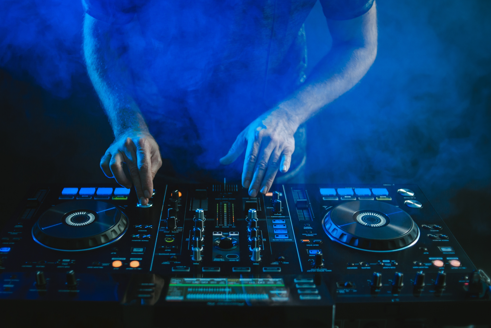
distance from the jog wheel platter at (x=371, y=226) to the surface at (x=126, y=12) (cm) = 60.7
distance from the surface at (x=257, y=83) to the surface at (x=444, y=143) (cm) = 45.6
the surface at (x=126, y=12) depth estimate (cm) = 100.0
sensor-to-jog wheel platter at (x=371, y=226) distance (cm) = 81.6
depth at the surface at (x=257, y=83) (cm) = 104.6
range to the surface at (x=444, y=143) (cm) = 115.1
